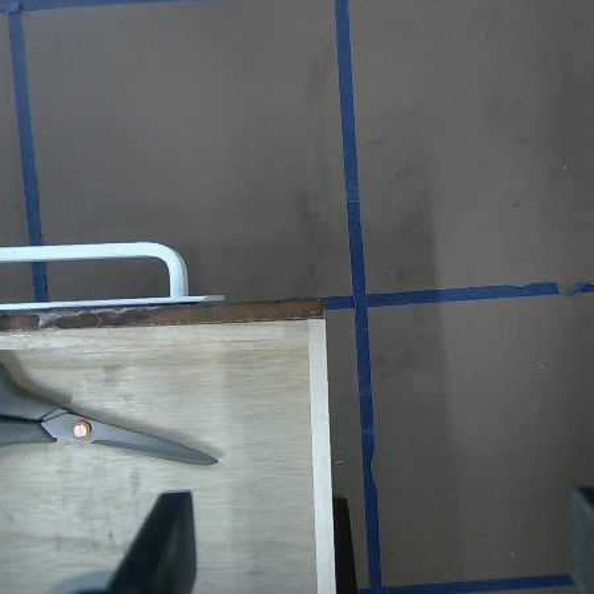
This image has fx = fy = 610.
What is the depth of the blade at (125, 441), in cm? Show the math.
Physical size ≈ 10.2 cm
Opposite edges: (44, 421), (212, 463)
Apparent size = √((212 − 44)² + (463 − 421)²) = 173 px
Distance = focal length × physical size ÷ apparent size = 610 × 10.2 ÷ 173 = 36.0 cm
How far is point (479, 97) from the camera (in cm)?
46.7
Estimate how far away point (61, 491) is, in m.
0.36
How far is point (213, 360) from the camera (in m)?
0.37
